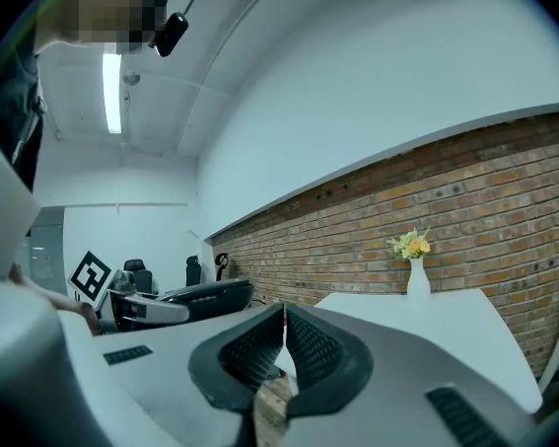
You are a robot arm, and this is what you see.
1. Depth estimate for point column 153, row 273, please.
Approximately 1.858 m
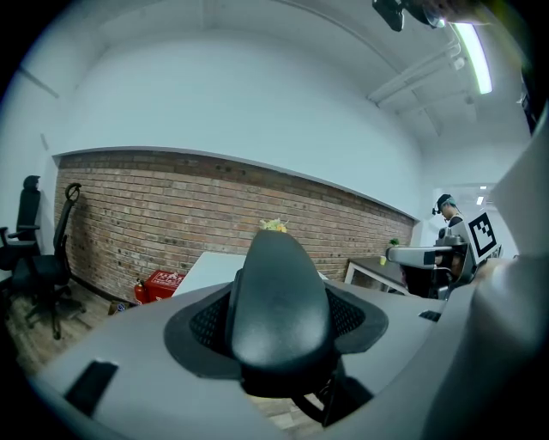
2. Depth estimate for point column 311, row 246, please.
Approximately 1.106 m
